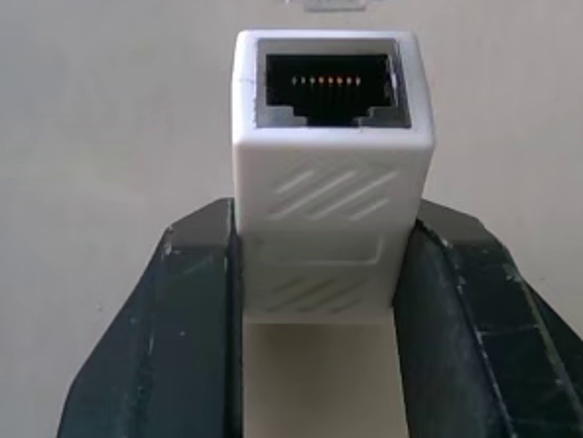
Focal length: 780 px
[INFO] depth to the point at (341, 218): 8.7 cm.
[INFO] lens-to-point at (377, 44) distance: 8.8 cm.
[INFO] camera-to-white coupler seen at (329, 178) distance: 8.3 cm.
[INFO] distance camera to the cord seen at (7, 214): No cord in this image.
